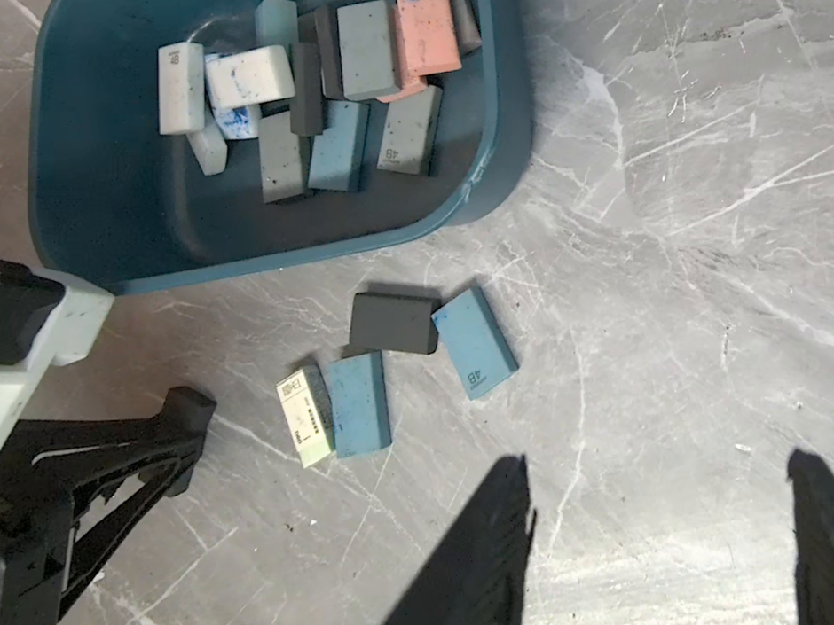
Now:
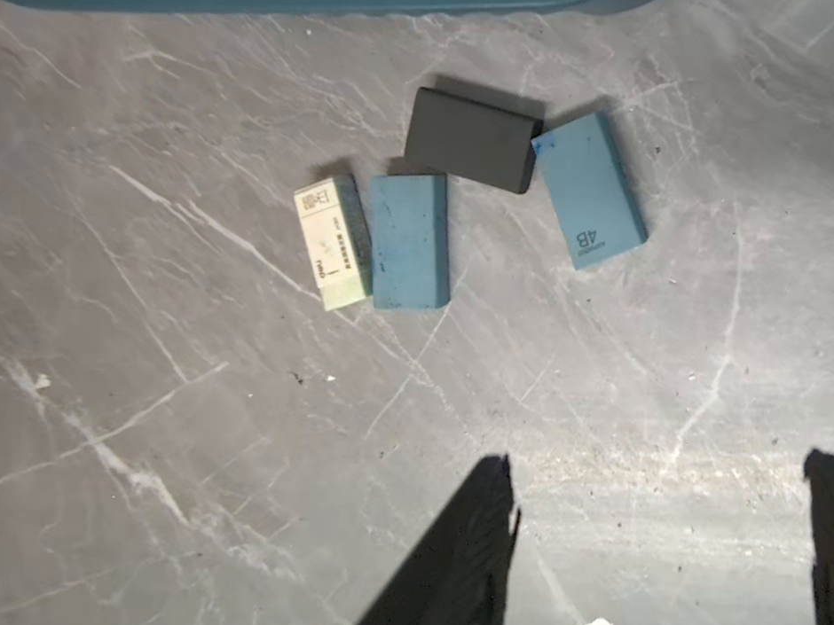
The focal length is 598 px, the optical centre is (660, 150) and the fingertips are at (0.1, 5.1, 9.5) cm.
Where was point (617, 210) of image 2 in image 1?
[492, 352]
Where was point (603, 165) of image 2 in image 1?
[480, 323]
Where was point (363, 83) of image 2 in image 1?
[319, 297]
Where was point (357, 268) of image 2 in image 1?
[323, 431]
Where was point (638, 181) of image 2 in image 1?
[507, 329]
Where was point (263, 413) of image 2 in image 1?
[266, 562]
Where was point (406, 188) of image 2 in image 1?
[353, 365]
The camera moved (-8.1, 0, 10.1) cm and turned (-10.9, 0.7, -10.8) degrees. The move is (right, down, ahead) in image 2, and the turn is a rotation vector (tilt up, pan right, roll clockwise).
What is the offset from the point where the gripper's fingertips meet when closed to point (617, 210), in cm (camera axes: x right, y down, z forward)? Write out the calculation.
Same point in image 1: (492, 352)
Lens distortion: small
With the camera's turn undone = (492, 352) rotated by (10.9, -0.7, 10.8) degrees = (468, 199)
Parallax in x = 468 − 617 = -149 px
Pixels from centre = 468 − 660 = -192 px
Depth = (focal length × move right − pixels from centre × move ahead) ÷ parallax = (598 × (-8.1) − (-192) × 10.1) ÷ (-149) = (-4843.8 − (-1939.2)) ÷ (-149) = -2904.6 ÷ (-149) = 19.5 cm
Right of the camera ≈ -1.4 cm
Down from the camera ≈ 1.8 cm
From the fingertips = (right, down, depth) − fingertips = (-1.4, 1.8, 19.5) − (0.1, 5.1, 9.5) = (-1.5, -3.3, 10.0) cm
If I closed now, would that point be between the fingertips? no
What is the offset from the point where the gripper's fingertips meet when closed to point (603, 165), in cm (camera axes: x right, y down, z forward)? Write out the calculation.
Same point in image 1: (480, 323)
Lens distortion: small
With the camera's turn undone = (480, 323) rotated by (10.9, -0.7, 10.8) degrees = (460, 170)
Parallax in x = 460 − 603 = -143 px
Pixels from centre = 460 − 660 = -200 px
Depth = (focal length × move right − pixels from centre × move ahead) ÷ parallax = (598 × (-8.1) − (-200) × 10.1) ÷ (-143) = (-4843.8 − (-2020)) ÷ (-143) = -2823.8 ÷ (-143) = 19.7 cm
Right of the camera = (x − centre x) × depth ÷ focal length = (603 − 660) × 19.7 ÷ 598 = -1.9 cm
Down from the camera = (y − centre y) × depth ÷ focal length = (165 − 150) × 19.7 ÷ 598 = 0.5 cm
From the fingertips = (right, down, depth) − fingertips = (-1.9, 0.5, 19.7) − (0.1, 5.1, 9.5) = (-2.0, -4.6, 10.2) cm
If I closed now, would that point be between the fingertips? no
